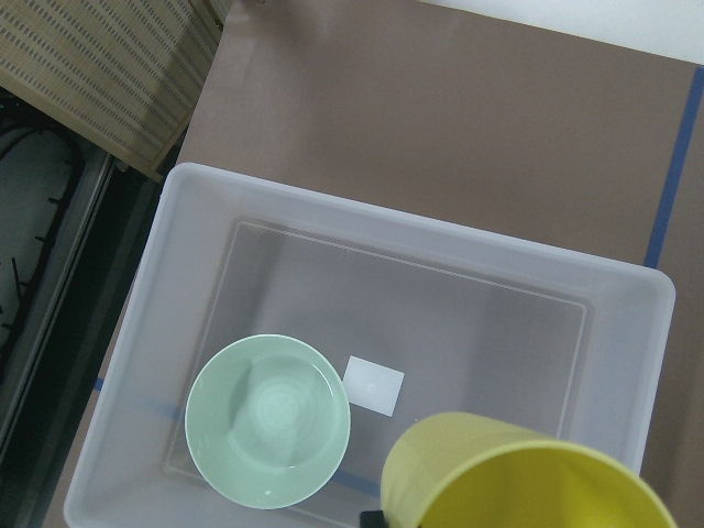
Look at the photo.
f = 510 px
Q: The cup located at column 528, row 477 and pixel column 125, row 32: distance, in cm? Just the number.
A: 110
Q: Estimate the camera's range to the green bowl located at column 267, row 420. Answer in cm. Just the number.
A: 40
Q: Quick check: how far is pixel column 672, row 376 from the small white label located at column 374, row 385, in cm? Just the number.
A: 22
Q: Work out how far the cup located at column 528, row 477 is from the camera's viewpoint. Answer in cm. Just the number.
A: 20
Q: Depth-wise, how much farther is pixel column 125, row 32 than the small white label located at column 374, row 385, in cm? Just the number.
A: 60
